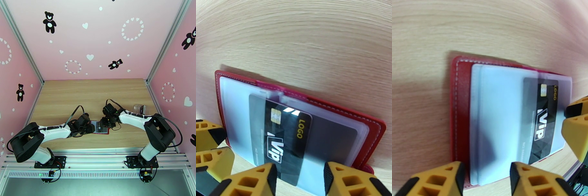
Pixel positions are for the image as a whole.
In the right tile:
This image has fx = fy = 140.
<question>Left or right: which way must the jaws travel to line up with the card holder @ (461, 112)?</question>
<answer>left</answer>
